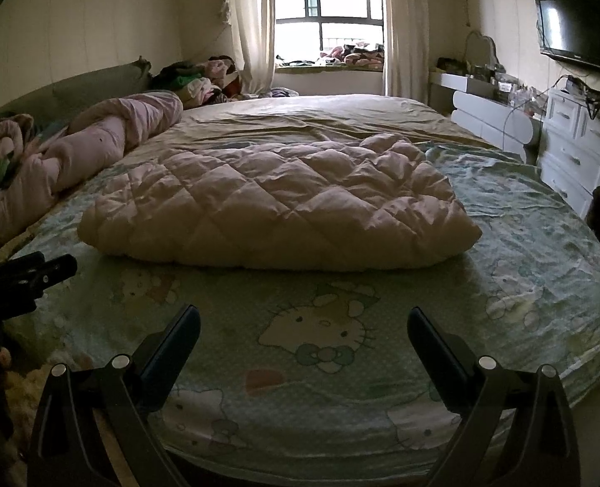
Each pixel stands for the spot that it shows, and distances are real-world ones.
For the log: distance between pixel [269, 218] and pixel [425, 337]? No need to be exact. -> 20 cm
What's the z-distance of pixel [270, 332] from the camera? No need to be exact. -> 23 cm
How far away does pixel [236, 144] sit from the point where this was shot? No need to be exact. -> 71 cm
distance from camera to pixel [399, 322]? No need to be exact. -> 23 cm
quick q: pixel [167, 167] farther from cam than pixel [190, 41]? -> no
